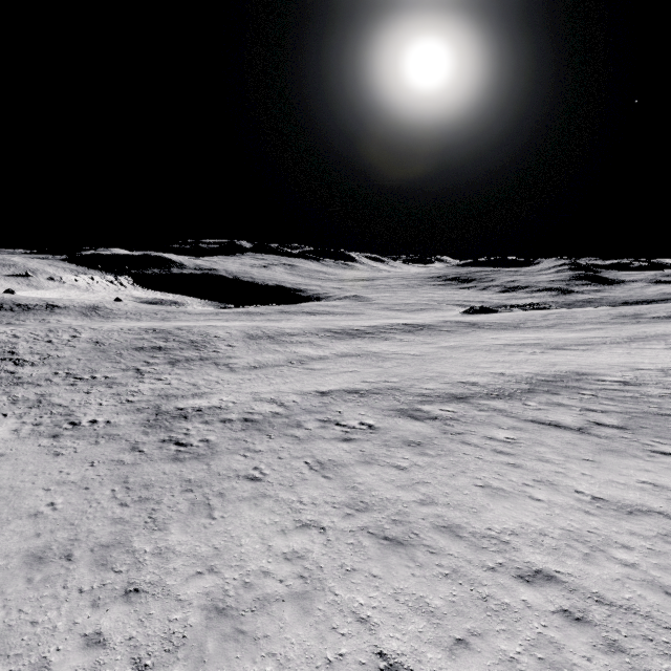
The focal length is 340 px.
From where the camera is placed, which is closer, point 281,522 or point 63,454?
point 281,522

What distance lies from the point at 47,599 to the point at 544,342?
43.0m

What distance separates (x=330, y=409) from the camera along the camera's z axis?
18891mm

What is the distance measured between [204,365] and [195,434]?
17.1 meters

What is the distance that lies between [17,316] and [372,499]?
94724mm

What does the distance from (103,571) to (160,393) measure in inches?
707

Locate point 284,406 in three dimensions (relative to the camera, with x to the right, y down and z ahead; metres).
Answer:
(-3.04, 4.23, 20.03)

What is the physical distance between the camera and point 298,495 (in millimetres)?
10906

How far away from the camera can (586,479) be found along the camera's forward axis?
10875 mm

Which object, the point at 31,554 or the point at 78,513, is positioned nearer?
the point at 31,554

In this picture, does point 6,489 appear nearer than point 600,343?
Yes

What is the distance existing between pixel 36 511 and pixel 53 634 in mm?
6188

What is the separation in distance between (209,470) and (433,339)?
1480 inches

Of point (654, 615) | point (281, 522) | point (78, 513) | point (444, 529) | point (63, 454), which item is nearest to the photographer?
point (654, 615)

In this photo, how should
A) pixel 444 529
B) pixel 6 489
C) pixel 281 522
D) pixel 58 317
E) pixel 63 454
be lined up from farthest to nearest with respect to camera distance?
1. pixel 58 317
2. pixel 63 454
3. pixel 6 489
4. pixel 281 522
5. pixel 444 529

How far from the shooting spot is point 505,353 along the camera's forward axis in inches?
1249

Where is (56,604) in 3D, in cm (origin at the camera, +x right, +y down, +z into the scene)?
(-620, 597, 745)

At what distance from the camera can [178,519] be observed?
10109mm

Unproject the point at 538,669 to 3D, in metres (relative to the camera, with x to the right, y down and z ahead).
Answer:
(3.38, 5.56, 5.59)

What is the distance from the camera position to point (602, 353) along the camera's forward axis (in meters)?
28.7

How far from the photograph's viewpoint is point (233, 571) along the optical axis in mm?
7980

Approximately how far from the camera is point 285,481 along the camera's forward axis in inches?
463

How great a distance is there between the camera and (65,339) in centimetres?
4044
